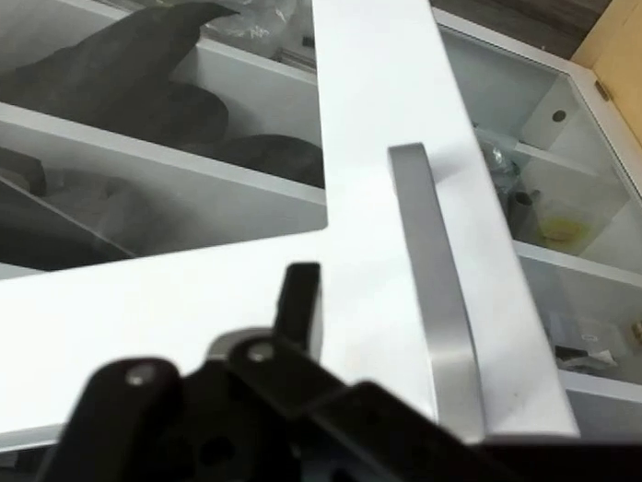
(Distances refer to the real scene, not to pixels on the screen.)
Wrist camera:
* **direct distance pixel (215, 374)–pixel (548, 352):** 11.3 centimetres
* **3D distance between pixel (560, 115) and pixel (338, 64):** 114.2 centimetres
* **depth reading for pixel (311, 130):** 105.1 centimetres
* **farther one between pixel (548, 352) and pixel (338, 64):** pixel (338, 64)
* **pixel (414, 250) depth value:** 19.6 centimetres
